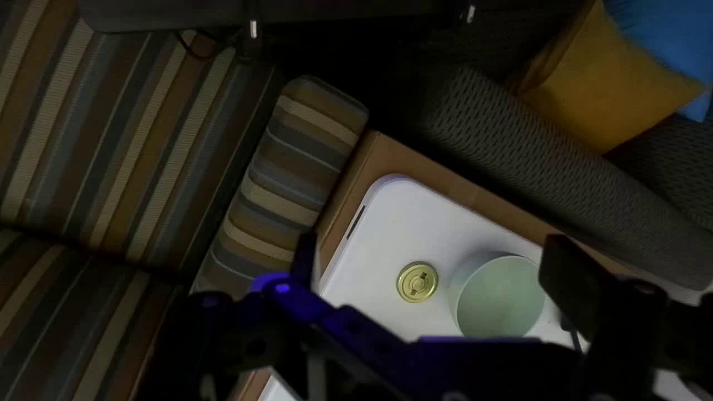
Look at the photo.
> Determine the physical width of the lid at 418,282.
68 mm.
> I'd like the distance from the camera to the green bowl at 501,297.
665 mm.
> Please report the distance between the lens and the lid at 418,282.
637 mm.
